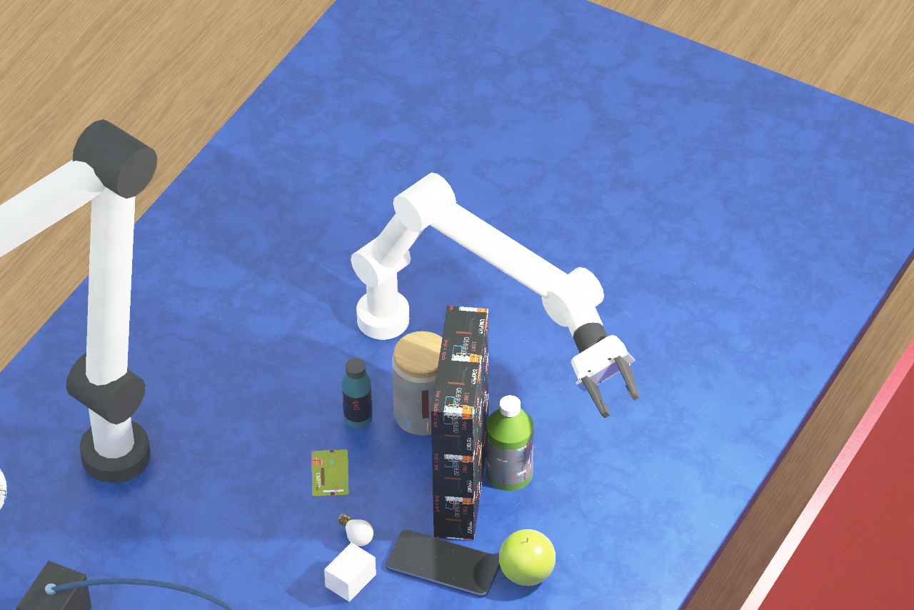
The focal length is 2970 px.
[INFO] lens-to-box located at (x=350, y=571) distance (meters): 4.23
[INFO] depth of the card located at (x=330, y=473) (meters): 4.40
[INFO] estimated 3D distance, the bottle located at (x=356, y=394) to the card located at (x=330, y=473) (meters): 0.12
